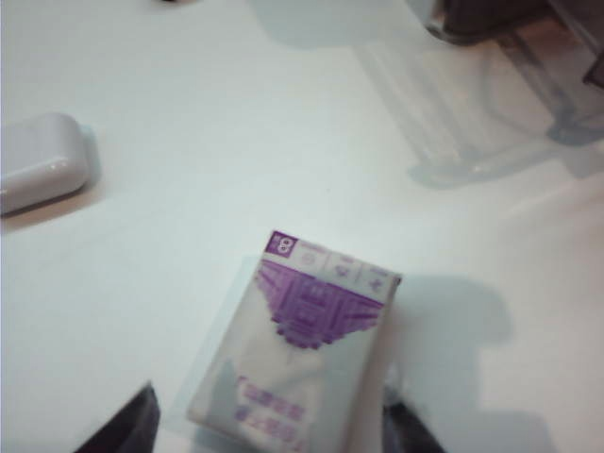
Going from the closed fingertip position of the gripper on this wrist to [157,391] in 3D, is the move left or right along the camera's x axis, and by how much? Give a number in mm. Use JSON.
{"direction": "left", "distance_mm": 52}

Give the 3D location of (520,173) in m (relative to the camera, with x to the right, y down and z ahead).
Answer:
(0.100, -0.026, 0.205)

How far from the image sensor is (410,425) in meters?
0.082

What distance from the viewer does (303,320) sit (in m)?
0.150

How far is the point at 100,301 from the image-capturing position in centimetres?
18.9

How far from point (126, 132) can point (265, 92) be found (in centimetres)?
7.6

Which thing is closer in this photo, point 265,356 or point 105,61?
point 265,356

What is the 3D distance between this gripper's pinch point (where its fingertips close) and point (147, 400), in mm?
25

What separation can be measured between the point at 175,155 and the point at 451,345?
0.159 metres

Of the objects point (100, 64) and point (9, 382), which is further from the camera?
point (100, 64)

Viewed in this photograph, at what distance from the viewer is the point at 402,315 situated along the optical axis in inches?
7.09

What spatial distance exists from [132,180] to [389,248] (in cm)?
13.0

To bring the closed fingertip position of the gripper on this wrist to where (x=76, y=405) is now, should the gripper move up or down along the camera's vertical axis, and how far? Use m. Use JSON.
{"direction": "down", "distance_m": 0.033}

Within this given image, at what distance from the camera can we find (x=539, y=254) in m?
0.188

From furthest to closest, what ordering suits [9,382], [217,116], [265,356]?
[217,116]
[9,382]
[265,356]

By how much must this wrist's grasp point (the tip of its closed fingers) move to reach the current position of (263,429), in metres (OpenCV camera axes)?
(-0.006, 0.027, 0.043)

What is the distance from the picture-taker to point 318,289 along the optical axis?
15.5 centimetres

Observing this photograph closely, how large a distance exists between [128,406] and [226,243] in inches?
4.56

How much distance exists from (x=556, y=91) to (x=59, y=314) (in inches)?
10.34

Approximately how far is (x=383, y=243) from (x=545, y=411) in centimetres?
8.9

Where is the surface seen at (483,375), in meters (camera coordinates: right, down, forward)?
(0.068, 0.058, 0.169)

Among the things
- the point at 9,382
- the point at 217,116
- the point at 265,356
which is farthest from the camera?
the point at 217,116

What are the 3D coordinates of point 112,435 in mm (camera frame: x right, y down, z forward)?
(-36, 38, 79)

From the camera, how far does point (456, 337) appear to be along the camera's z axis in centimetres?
17.5

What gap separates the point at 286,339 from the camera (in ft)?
0.485

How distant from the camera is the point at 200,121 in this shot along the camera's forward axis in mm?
228
